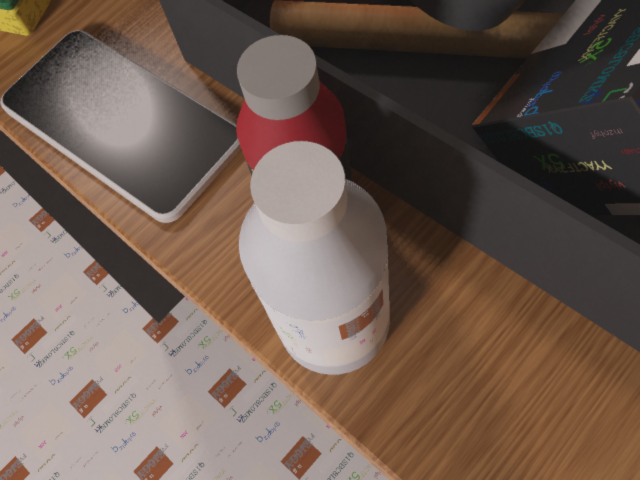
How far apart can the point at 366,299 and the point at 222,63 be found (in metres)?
0.190

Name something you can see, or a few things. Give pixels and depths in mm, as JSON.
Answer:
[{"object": "phone", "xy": [123, 124], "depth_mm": 394}]

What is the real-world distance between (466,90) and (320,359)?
17.9 cm

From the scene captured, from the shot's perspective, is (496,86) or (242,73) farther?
(496,86)

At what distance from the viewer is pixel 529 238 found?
1.000 feet

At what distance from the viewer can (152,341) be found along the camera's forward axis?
1.288 meters

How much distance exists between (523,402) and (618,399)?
4.2 centimetres

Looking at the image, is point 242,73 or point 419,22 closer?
point 242,73

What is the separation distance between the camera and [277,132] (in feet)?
0.884

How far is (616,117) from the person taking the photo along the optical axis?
25.9 cm

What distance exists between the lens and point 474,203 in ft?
1.030

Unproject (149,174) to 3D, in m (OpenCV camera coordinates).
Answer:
(-0.094, -0.036, 0.378)

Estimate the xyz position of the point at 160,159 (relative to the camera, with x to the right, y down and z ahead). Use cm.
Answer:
(-8.8, -4.5, 38.1)

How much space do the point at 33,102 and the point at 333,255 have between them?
263mm

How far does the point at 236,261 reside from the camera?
35.9 centimetres

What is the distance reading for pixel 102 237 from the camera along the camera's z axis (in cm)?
101.0

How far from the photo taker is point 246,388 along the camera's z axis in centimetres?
123.2

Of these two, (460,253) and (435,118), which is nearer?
(460,253)
